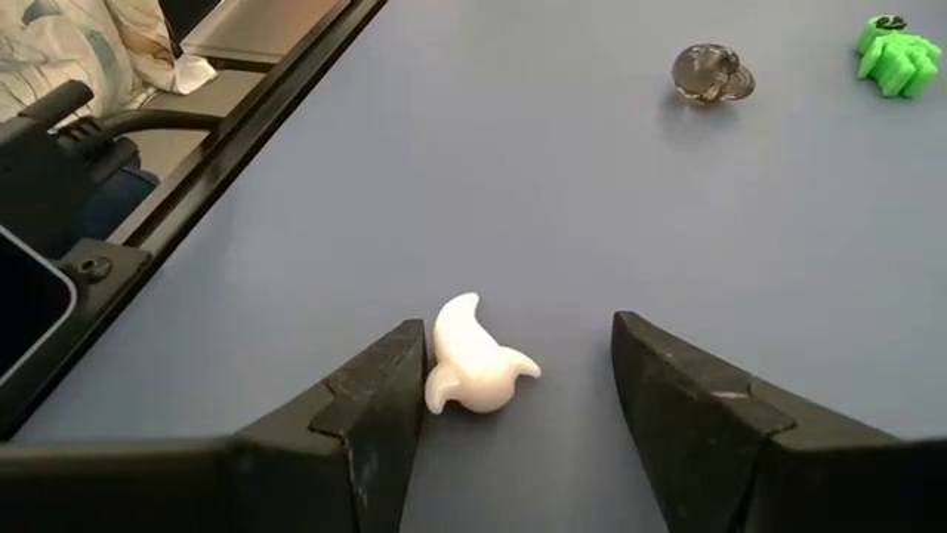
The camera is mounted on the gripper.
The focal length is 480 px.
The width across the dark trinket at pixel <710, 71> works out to 2.5 cm.
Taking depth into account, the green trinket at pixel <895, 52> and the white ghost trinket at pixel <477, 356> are 17.5 cm apart.
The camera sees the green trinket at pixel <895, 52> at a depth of 15.7 cm.
